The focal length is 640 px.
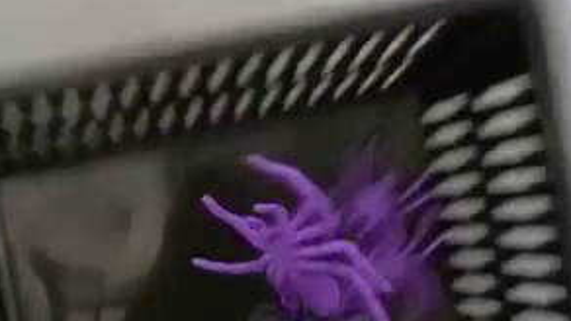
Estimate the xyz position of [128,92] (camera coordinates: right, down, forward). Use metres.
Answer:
(-0.038, -0.016, 0.149)

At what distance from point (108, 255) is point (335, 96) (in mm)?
80

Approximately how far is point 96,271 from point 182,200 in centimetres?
3.3

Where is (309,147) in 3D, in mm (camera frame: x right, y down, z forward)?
(6, -3, 191)

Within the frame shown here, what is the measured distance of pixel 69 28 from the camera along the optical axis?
186mm

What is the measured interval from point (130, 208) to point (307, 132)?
0.057 meters

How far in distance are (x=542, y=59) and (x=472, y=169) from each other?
0.039m

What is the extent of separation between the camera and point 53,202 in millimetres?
180

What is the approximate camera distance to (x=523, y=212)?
6.54 inches

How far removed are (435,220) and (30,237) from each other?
0.395ft

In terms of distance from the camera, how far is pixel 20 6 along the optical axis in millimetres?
184

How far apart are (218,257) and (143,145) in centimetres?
3.9

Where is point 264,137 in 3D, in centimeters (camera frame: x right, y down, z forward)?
(-0.7, -0.6, 18.9)

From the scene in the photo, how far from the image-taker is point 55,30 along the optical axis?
18.5 cm

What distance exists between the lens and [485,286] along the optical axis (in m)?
0.183

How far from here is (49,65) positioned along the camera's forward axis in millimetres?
184

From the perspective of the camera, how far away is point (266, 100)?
0.176 m

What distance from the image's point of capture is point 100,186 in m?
0.182
